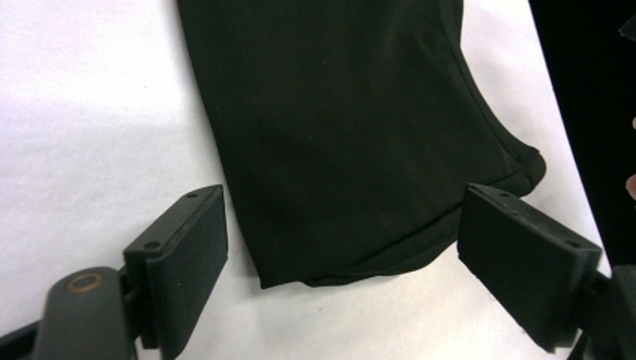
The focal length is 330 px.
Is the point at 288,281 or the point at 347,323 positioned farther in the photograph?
the point at 347,323

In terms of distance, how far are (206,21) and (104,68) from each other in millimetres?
39

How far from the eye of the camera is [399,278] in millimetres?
169

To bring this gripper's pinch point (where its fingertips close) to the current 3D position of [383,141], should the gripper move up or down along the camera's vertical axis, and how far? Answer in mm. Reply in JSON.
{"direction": "up", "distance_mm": 25}

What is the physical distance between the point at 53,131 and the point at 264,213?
0.218ft

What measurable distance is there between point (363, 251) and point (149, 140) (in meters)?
0.085

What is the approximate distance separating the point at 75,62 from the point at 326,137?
0.282ft

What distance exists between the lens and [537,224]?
7.3cm

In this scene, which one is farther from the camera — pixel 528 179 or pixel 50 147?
pixel 528 179

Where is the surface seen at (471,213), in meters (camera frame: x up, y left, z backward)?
(-0.009, -0.043, -0.091)

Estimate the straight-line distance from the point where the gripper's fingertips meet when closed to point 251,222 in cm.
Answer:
3.5

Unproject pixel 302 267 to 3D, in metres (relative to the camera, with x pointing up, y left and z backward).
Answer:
(-0.031, 0.006, -0.116)

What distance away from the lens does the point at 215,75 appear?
0.119 meters

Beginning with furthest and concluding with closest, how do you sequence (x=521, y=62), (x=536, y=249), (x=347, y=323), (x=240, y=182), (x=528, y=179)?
1. (x=521, y=62)
2. (x=528, y=179)
3. (x=347, y=323)
4. (x=240, y=182)
5. (x=536, y=249)

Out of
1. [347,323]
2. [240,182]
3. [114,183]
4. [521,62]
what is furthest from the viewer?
[521,62]

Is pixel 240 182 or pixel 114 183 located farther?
pixel 240 182

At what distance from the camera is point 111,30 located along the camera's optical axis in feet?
0.343

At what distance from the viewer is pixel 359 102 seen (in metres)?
0.146

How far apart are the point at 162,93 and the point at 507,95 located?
32.9 centimetres

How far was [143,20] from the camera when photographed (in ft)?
0.366

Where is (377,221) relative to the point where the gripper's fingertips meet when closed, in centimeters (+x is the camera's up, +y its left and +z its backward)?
(-0.9, -1.5, -2.0)

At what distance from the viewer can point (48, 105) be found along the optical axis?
0.296 ft

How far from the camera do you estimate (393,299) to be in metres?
0.163

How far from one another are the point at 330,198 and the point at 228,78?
5.9 cm

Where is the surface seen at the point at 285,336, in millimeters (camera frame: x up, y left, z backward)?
(-59, 12, -122)

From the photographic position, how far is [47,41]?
0.093 metres

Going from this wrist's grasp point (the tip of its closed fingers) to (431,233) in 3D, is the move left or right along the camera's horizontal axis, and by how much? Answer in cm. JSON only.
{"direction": "right", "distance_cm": 4.1}
